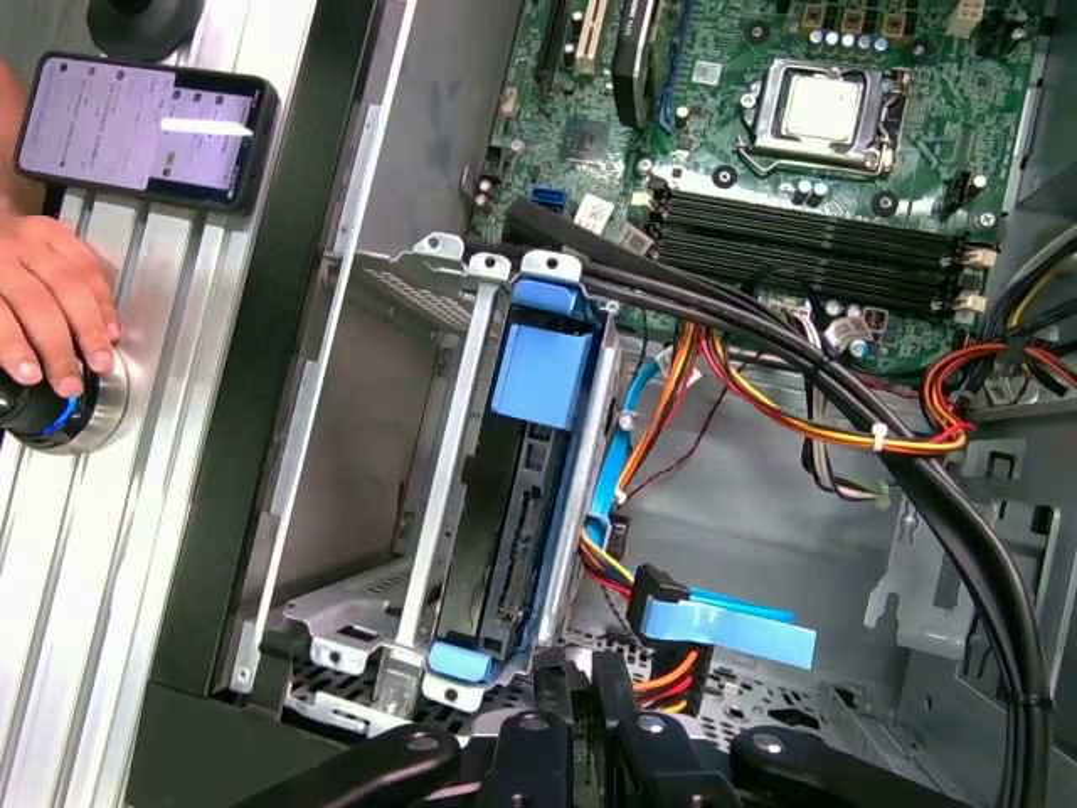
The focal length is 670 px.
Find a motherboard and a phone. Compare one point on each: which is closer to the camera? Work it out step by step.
Motherboard: pixel (798, 150), depth ≈ 31.3 cm
Phone: pixel (177, 135), depth ≈ 38.2 cm
Depths: 31.3 < 38.2
Answer: motherboard
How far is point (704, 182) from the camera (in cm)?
32.4
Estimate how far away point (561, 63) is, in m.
0.339
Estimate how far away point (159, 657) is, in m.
0.182
